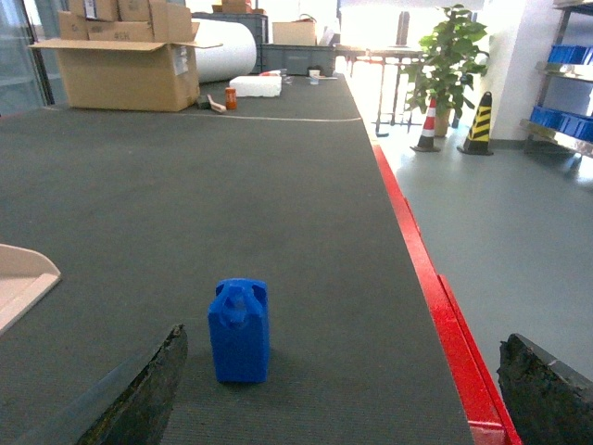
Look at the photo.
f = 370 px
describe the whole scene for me a long dark table with a red edge fills most of the view, with a blue object standing near the front and dark gripper fingers at the sides. cardboard boxes and a big white roll sit toward the back. off to the right there's a grey floor with two cones, a leafy green plant and shelves holding blue bins.
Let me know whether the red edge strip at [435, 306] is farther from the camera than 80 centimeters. No
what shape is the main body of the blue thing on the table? a squarish upright block
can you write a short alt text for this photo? a small blue object stands on a dark work table between two gripper fingers, with cardboard boxes in the background.
